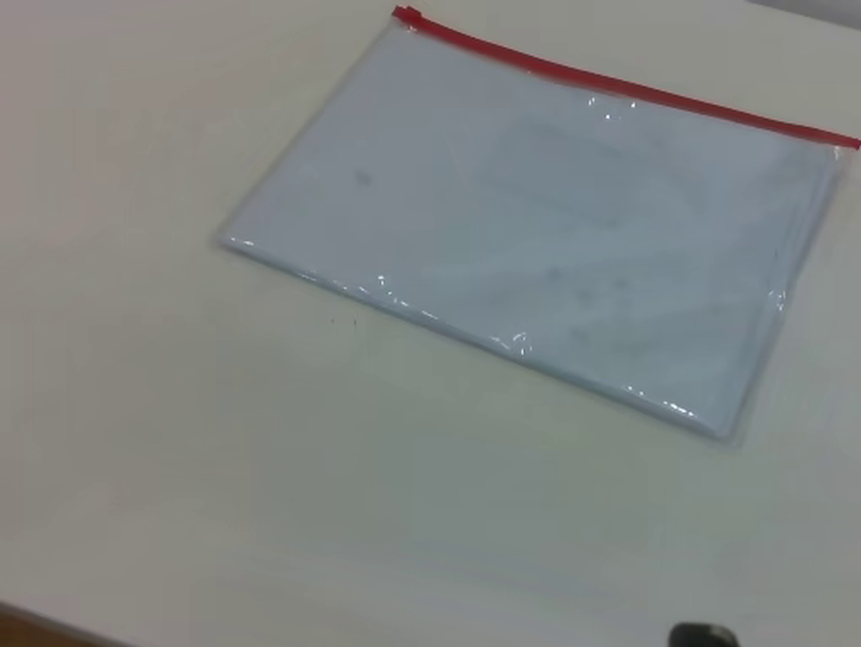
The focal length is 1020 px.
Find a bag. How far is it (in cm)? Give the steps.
Location: (522, 239)
Endpoints: (321, 109), (791, 292)
Span in pixels = sqrt((791 - 321)^2 + (292 - 109)^2) = 504 px
Actual span: about 31.4 cm
Depth = focal length * actual span / span in pixels = 1020 * 31.4 / 504 = 63.5 cm
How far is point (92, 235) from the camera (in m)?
0.592
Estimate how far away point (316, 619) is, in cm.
47.8
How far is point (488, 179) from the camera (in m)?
0.631
